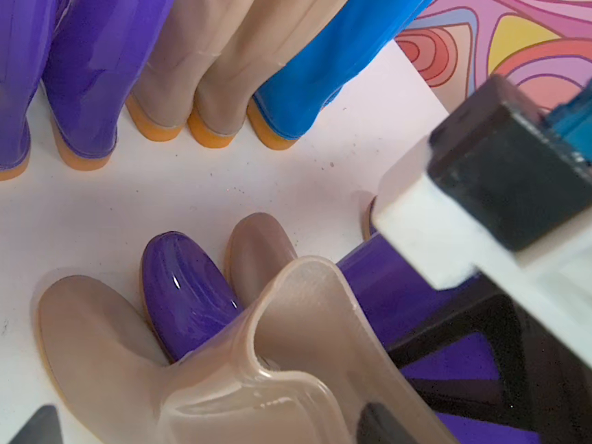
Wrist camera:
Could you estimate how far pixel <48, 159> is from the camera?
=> 439 millimetres.
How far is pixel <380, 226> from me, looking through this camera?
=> 135 millimetres.
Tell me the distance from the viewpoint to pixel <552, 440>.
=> 153 millimetres.
